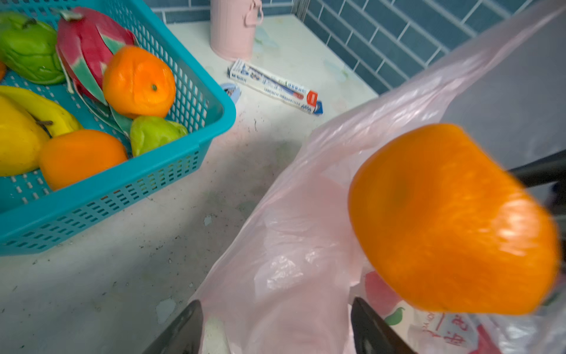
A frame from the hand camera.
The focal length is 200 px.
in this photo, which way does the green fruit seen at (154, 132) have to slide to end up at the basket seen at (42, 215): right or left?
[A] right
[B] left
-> B
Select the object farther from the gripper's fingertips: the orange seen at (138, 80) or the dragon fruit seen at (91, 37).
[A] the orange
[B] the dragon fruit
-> B
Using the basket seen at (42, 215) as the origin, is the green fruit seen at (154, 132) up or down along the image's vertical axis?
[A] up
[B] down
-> A
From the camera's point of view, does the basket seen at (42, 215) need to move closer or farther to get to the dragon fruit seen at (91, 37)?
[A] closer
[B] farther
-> B
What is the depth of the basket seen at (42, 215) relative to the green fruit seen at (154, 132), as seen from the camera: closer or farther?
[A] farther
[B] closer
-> B
